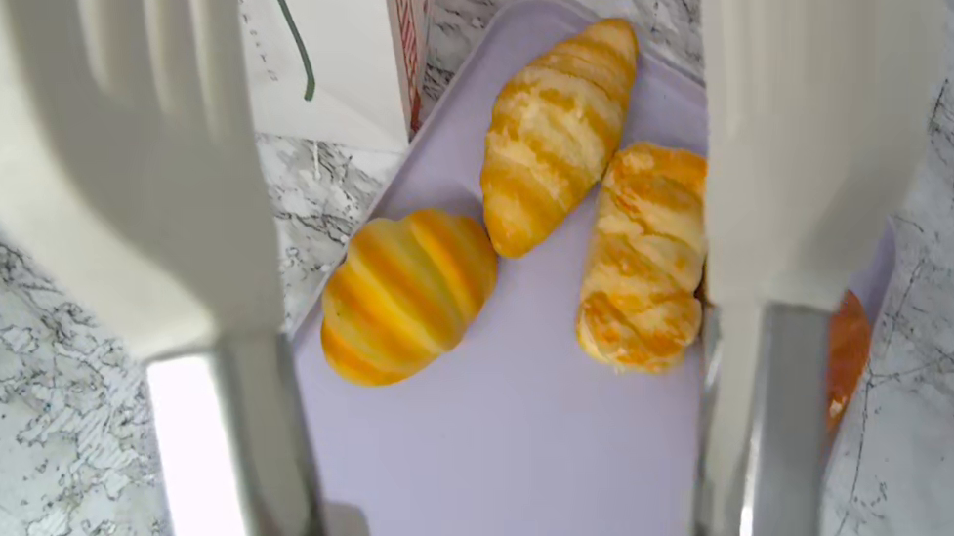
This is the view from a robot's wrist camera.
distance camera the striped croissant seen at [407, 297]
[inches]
11.5 inches
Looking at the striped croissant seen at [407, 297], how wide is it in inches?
2.5 inches
